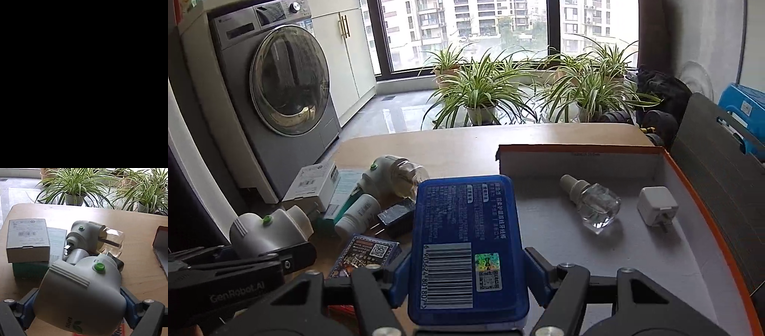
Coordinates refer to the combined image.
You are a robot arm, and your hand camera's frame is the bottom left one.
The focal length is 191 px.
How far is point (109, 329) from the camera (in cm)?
11.2
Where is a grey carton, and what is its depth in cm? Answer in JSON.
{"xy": [27, 240], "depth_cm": 24.6}
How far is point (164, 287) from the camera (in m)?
0.287
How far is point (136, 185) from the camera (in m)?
1.180
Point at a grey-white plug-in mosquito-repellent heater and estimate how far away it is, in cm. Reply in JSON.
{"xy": [80, 294], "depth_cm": 10.9}
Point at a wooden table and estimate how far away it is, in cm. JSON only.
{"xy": [136, 227], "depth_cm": 43.1}
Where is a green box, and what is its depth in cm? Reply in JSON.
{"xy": [29, 270], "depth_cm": 25.6}
